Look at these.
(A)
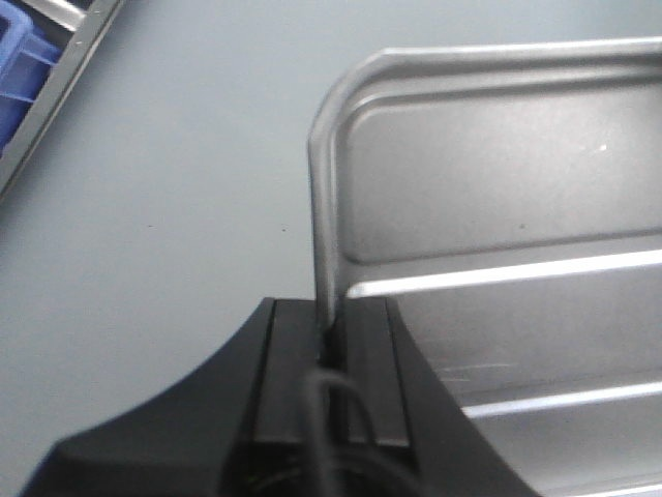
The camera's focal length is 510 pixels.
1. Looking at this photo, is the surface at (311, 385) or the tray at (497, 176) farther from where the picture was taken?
the tray at (497, 176)
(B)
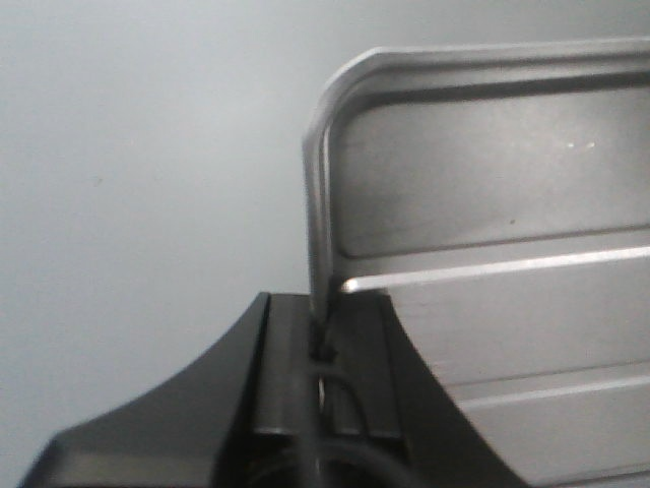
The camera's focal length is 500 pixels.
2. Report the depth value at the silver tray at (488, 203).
13.7 centimetres
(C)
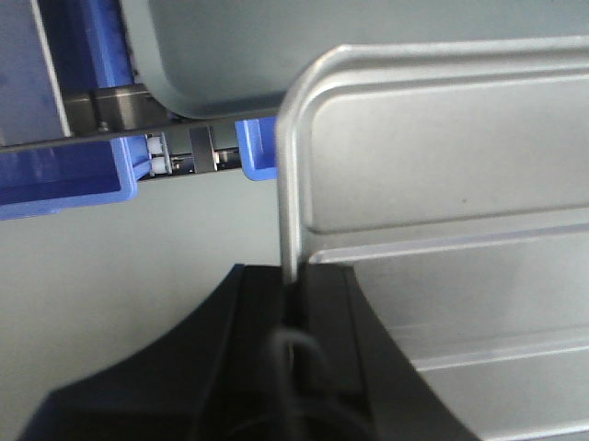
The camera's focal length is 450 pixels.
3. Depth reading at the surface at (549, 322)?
15.8 centimetres
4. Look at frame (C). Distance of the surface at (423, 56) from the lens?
12.1 centimetres
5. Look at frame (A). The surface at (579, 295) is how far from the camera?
14.1 centimetres
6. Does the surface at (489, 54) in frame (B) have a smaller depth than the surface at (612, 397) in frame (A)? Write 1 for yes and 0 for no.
1
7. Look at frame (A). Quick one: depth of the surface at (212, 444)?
6.0 centimetres
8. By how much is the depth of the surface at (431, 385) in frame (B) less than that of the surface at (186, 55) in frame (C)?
14.8 centimetres
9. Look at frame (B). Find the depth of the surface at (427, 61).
11.1 centimetres
